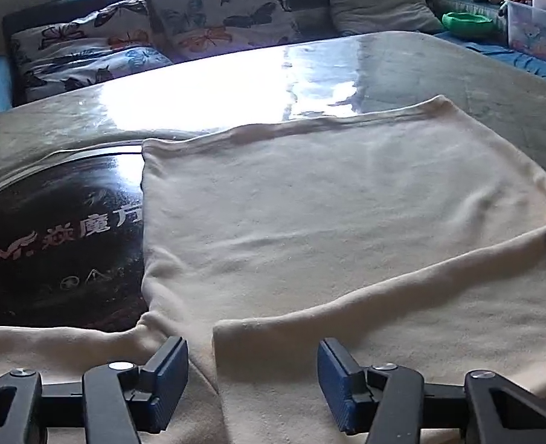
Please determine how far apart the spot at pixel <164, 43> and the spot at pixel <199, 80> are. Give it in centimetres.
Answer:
About 149.3 cm, straight-line.
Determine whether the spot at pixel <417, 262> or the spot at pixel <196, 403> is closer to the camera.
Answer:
The spot at pixel <196, 403> sits closer.
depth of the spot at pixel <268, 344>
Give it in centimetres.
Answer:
18.1 cm or so.
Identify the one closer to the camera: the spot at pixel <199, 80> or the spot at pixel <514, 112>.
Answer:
The spot at pixel <514, 112>.
